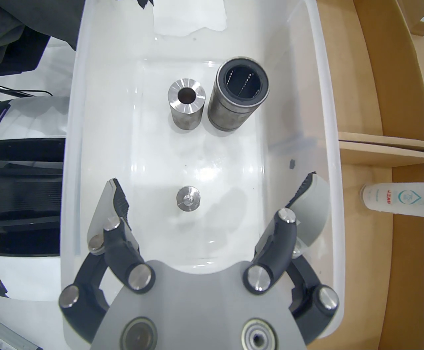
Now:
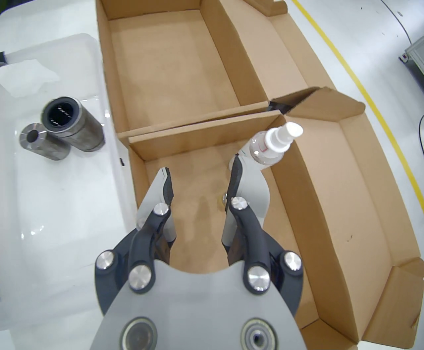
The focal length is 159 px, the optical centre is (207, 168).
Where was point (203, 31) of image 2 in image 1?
[355, 26]
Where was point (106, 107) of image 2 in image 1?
[332, 100]
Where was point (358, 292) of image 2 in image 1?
out of view
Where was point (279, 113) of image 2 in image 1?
out of view
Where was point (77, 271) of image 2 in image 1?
[185, 263]
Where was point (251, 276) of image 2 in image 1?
on the gripper
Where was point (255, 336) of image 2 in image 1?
on the gripper
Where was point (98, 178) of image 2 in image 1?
[227, 165]
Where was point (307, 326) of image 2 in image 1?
out of view
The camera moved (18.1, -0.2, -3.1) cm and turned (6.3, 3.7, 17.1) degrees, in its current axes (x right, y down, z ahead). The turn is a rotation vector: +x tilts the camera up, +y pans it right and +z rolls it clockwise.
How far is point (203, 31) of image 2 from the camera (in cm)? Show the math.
Same point in image 1: (355, 26)
Lens distortion: too large to triangulate
Depth ≈ 32.8 cm
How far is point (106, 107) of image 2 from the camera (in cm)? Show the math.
Same point in image 1: (332, 100)
Lens distortion: too large to triangulate
Depth ≈ 16.4 cm
